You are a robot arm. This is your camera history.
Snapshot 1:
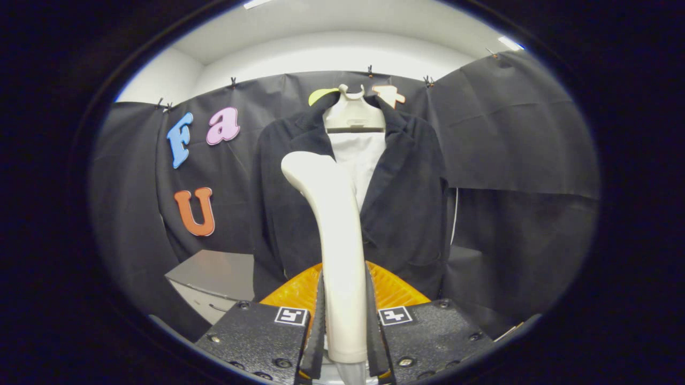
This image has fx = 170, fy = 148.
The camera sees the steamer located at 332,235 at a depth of 11.8 cm.
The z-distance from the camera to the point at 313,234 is 29.6 cm.
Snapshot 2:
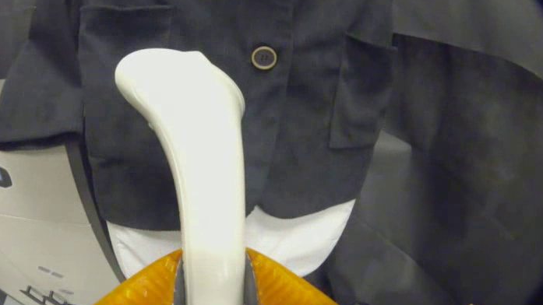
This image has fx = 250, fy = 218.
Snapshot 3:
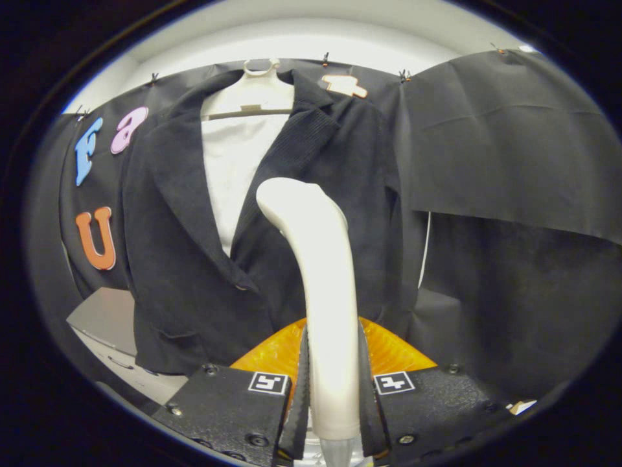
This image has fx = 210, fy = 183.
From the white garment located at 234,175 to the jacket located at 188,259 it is 12.1 cm.
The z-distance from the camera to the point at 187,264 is 20.7 cm.
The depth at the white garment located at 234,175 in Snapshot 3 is 22.1 cm.
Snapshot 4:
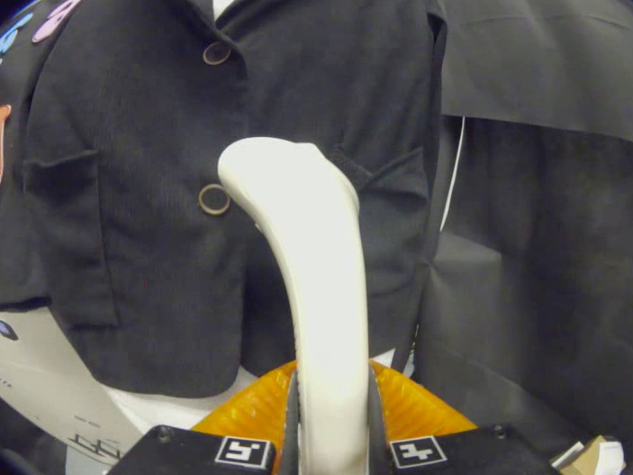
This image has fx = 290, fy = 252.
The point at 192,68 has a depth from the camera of 15.6 cm.
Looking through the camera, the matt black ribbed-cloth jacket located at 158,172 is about 17.3 cm away.
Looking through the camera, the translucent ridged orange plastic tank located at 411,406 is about 9.0 cm away.
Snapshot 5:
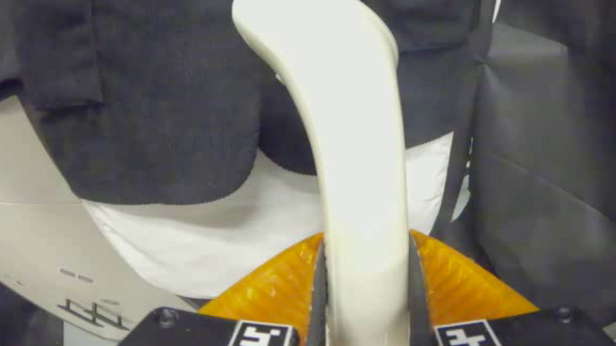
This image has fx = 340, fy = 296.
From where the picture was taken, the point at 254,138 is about 22.1 cm away.
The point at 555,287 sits 82.3 cm from the camera.
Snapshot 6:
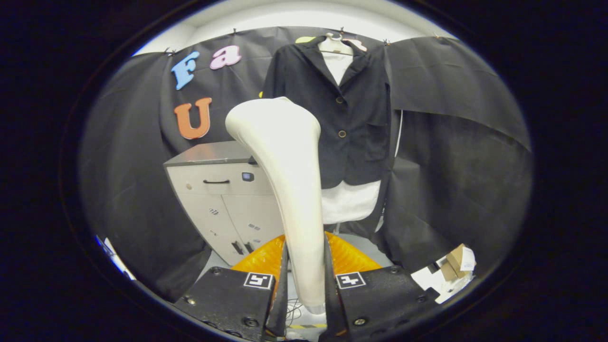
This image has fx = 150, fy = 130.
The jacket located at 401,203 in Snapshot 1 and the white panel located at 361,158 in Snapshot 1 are 12.8 cm apart.
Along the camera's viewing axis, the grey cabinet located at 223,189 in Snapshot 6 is 49.4 cm out.
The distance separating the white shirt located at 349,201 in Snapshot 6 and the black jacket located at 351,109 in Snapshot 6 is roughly 36.1 cm.
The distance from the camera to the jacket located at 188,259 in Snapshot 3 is 20.7 cm.
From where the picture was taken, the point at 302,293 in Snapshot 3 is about 24.0 cm away.
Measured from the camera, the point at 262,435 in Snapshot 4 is 7.5 cm away.
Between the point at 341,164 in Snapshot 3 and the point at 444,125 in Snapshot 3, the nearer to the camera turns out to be the point at 341,164 in Snapshot 3.
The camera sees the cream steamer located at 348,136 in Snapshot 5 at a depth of 12.3 cm.
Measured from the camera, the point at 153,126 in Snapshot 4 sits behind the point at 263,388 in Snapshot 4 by 5.2 cm.
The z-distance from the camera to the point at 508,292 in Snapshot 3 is 38.6 cm.
